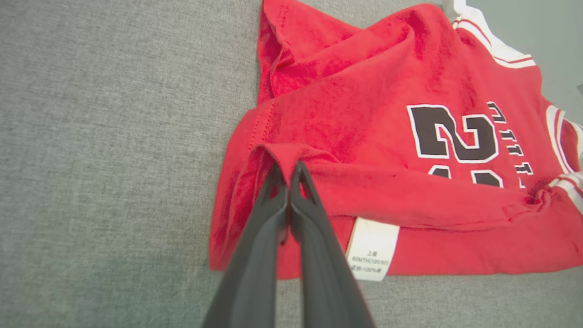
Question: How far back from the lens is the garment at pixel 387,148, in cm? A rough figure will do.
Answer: 17

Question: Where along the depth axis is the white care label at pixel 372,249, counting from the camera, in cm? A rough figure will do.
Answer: 14

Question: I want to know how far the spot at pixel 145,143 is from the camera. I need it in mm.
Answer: 112

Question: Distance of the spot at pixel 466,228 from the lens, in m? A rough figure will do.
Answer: 0.17

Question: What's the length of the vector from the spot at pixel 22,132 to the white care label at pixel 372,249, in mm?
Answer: 176

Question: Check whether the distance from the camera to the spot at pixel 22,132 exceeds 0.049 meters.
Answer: Yes.

